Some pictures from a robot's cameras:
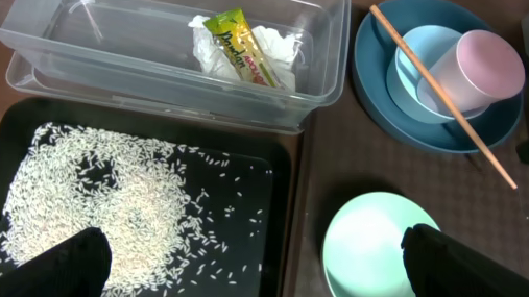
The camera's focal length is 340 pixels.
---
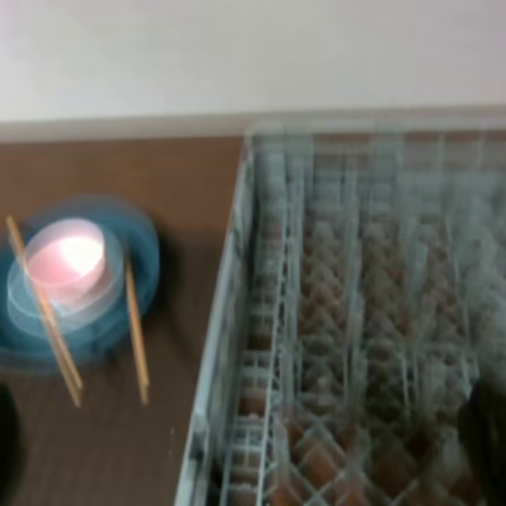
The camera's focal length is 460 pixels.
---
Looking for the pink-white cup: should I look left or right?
Left
